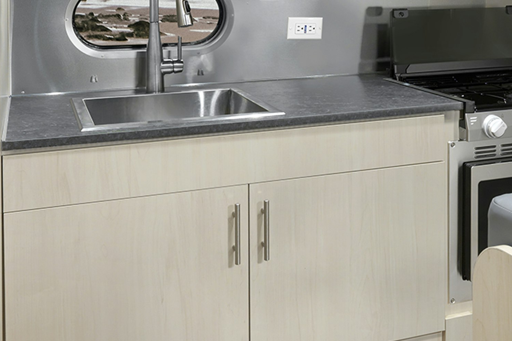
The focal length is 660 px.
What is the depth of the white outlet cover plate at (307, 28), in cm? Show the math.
Opposite edges: (287, 27), (322, 27)
Real size ≈ 12.9 cm
Size in pixels = 322 − 287 = 35 px
Distance = focal length × real size / size in pixels = 660 × 12.9 / 35 = 243.3 cm
